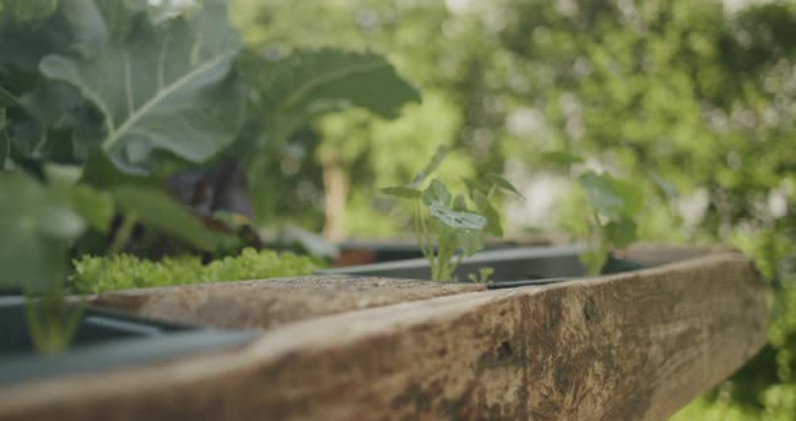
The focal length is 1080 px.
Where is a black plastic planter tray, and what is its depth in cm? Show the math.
Position in the image: (501, 265)
Endpoints: (320, 273), (641, 265)
Span in pixels = sqrt((641 - 320)^2 + (273 - 265)^2) = 321 px
Physical span: about 34.3 cm
Depth = focal length * physical span / span in pixels = 1080 * 34.3 / 321 = 115.4 cm
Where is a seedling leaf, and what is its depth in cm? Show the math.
Position in the image: (456, 217)
Endpoints: (429, 209), (485, 226)
Span in pixels = sqrt((485 - 429)^2 + (226 - 209)^2) = 59 px
Physical span: about 4.5 cm
Depth = focal length * physical span / span in pixels = 1080 * 4.5 / 59 = 82.4 cm
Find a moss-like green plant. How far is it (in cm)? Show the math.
Position in the image: (184, 270)
Endpoints: (70, 278), (319, 265)
Span in pixels = sqrt((319 - 70)^2 + (278 - 265)^2) = 249 px
Physical span: about 22.3 cm
Depth = focal length * physical span / span in pixels = 1080 * 22.3 / 249 = 96.7 cm
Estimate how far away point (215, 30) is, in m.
1.109
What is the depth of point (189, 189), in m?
1.331
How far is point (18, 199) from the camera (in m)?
0.601
